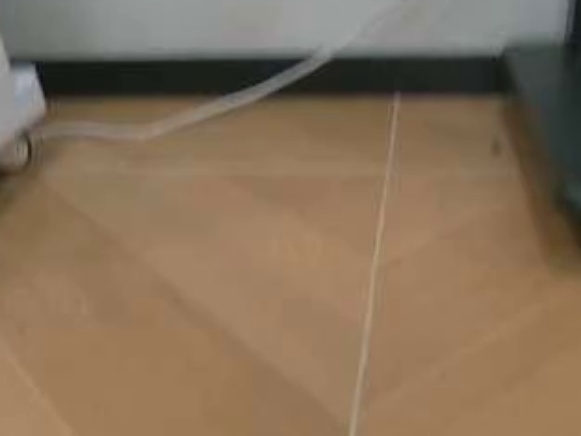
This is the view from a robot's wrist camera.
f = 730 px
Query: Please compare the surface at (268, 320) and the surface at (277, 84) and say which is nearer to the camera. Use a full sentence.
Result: Of the surface at (268, 320) and the surface at (277, 84), nearest the camera position is the surface at (268, 320).
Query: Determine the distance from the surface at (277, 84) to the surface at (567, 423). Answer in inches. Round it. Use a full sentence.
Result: The surface at (277, 84) and the surface at (567, 423) are 27 inches apart.
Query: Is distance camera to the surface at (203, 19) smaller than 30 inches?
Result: no
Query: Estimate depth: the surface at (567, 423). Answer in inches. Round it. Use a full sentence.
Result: The z-distance from the camera to the surface at (567, 423) is 18 inches.
